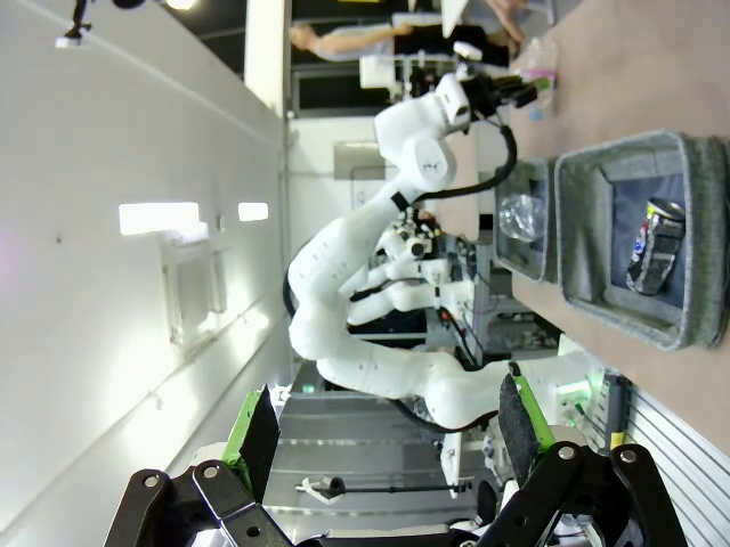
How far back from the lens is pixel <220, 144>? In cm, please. Pixel <220, 144> sits about 358.7 centimetres away.
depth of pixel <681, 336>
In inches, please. Pixel <681, 336> sits about 12.4 inches away.
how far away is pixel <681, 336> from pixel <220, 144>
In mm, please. They're about 3892 millimetres apart.
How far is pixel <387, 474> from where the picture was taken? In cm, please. It's roughly 367.3 centimetres from the lens.
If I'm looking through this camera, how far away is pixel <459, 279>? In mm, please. About 2162 millimetres from the camera.
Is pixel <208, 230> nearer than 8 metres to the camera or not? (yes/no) yes
